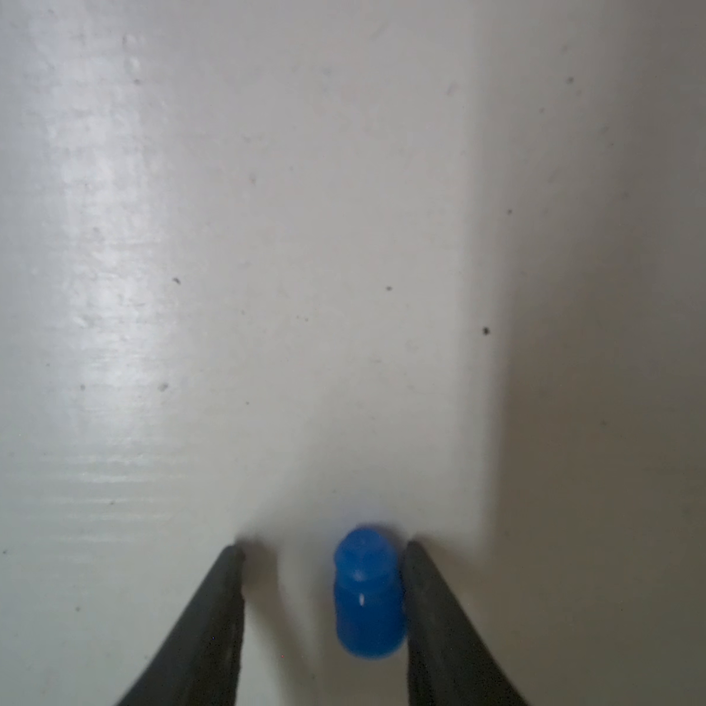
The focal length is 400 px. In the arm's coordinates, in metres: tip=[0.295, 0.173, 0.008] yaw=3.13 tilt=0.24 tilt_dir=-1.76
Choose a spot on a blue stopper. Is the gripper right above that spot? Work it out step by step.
Blue stopper: at (368, 579)
Going straight down, the gripper lands at: (314, 551)
Offset right in the image ≈ 0.011 m
Offset up in the image ≈ 0.004 m
Image right, in the arm's axes = (cos(yaw), sin(yaw)) = (cos(3.13), sin(3.13)) = (-1.000, 0.012)
Image up, in the arm's axes = (-sin(yaw), cos(yaw)) = (-0.012, -1.000)
Move = offset right · image right + offset up · image up = 0.011 · (-1.000, 0.012) + 0.004 · (-0.012, -1.000) = (-0.011, -0.004) m
New position = tip + move = (0.295, 0.173) + (-0.011, -0.004) = (0.284, 0.169) m
Length of the move = √((-0.011)² + (-0.004)²) = 0.012 m
Lined up (within 0.02 m)? 0.012 < 0.02, so yes
